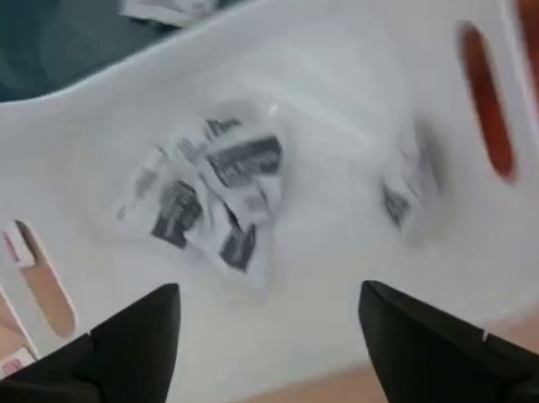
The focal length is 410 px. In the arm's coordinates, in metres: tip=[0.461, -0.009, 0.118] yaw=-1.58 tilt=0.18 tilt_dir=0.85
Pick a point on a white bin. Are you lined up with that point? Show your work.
White bin: pixel (328, 239)
Going straight down, the gripper lands at: (276, 212)
Offset right in the image ≈ 0.028 m
Offset up in the image ≈ -0.015 m
Image right, in the arm's axes = (cos(yaw), sin(yaw)) = (cos(-1.58), sin(-1.58)) = (-0.009, -1.000)
Image up, in the arm's axes = (-sin(yaw), cos(yaw)) = (1.000, -0.009)
Move = offset right × image right + offset up × image up = 0.028 × (-0.009, -1.000) + (-0.015) × (1.000, -0.009) = (-0.015, -0.028) m
New position = tip + move = (0.461, -0.009) + (-0.015, -0.028) = (0.446, -0.037) m
Distance to move = √((-0.015)² + (-0.028)²) = 0.032 m
Lined up (within 0.02 m)? 0.032 ≥ 0.02, so no
